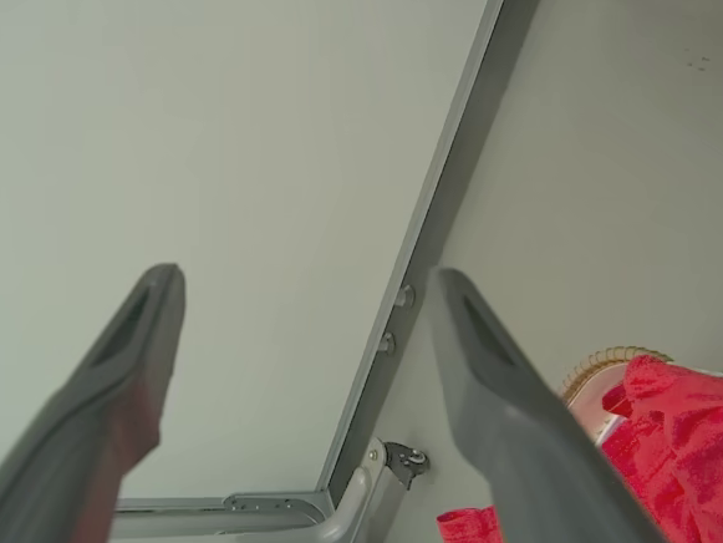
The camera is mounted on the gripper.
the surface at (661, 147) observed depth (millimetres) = 585
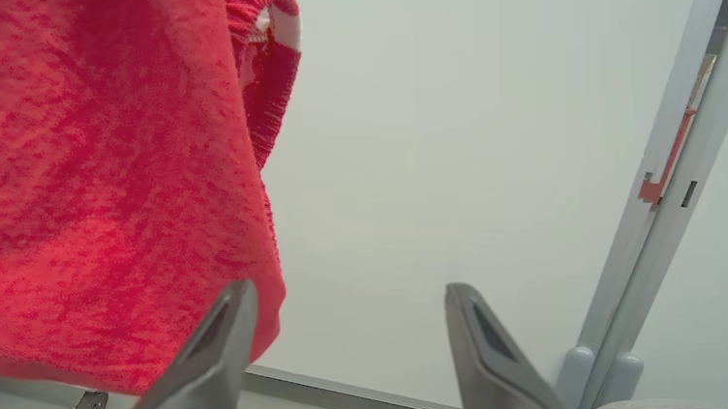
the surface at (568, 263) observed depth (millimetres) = 672
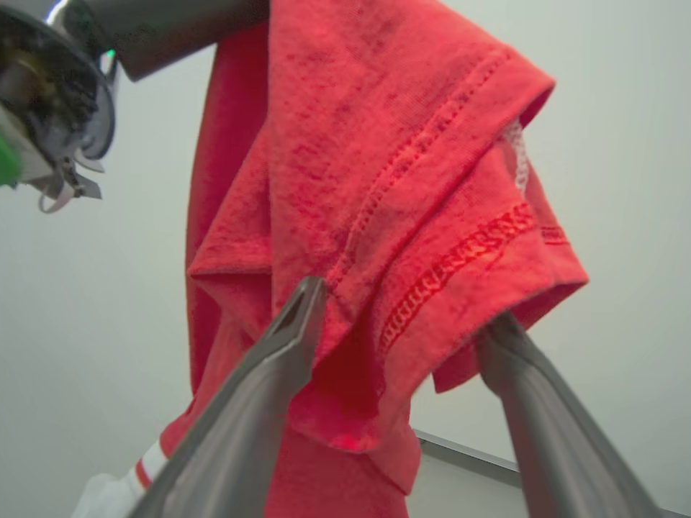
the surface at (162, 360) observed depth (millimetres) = 677
